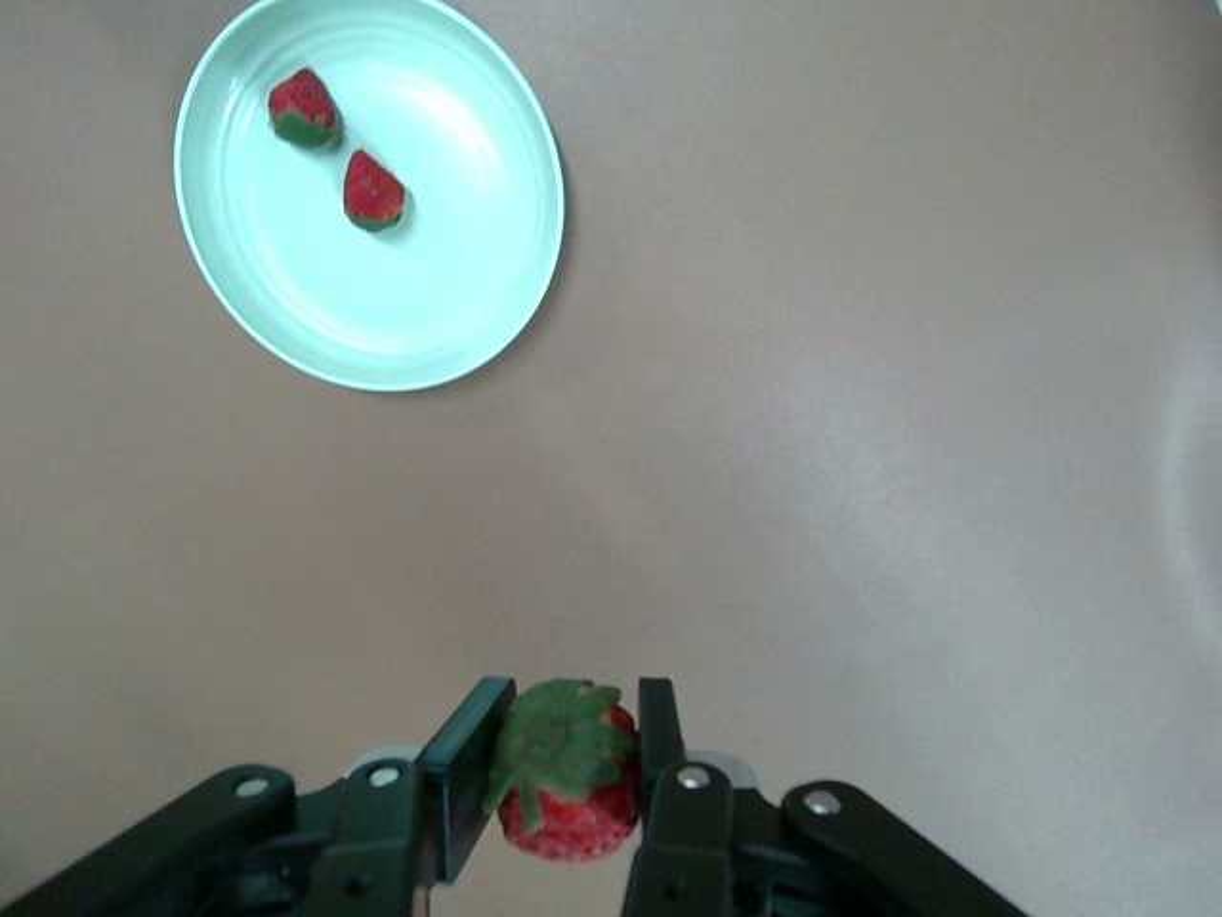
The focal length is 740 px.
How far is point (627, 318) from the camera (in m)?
0.425
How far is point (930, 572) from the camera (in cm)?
48.5
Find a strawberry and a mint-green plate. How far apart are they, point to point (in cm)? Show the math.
Strawberry: pixel (562, 797), depth ≈ 12.3 cm
Mint-green plate: pixel (405, 306), depth ≈ 41.4 cm
Difference across the image ≈ 18.2 cm
Depth difference = 41.4 - 12.3 = 29.1 cm
Total distance = √(difference across the image² + depth difference²) = √(18.2² + 29.1²) = 34.3 cm
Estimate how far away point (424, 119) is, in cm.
38.3
